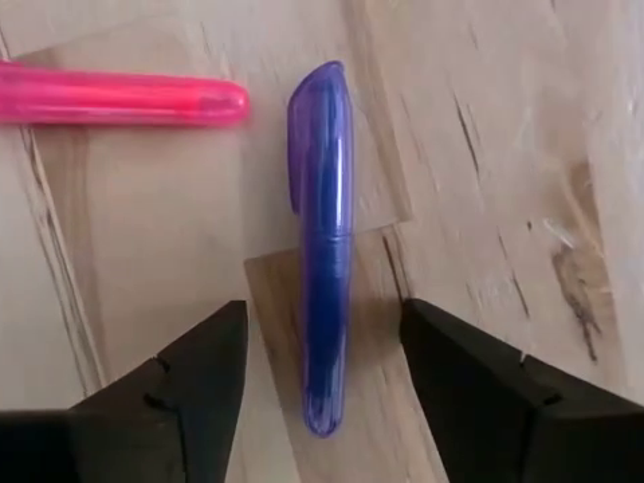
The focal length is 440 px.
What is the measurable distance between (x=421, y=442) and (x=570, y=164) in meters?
0.076

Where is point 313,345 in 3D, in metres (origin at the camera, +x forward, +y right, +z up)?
(0.095, -0.002, -0.023)

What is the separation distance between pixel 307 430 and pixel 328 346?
29mm

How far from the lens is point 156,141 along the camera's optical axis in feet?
0.330

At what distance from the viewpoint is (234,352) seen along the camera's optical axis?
8.5cm

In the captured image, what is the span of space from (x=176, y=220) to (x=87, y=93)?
0.112ft

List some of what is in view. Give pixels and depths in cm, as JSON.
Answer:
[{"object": "pink marker", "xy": [54, 91], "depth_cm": 9.0}, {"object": "purple marker", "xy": [321, 242], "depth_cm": 9.1}]

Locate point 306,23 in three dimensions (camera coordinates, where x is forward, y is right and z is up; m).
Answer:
(0.099, -0.004, 0.050)

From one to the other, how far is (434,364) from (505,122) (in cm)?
5.7

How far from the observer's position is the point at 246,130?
0.101 m

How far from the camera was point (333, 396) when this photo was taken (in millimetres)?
97

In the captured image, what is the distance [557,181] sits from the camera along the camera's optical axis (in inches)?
4.09

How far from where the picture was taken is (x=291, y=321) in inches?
4.16

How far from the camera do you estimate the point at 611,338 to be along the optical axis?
108mm

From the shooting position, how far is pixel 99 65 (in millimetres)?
98
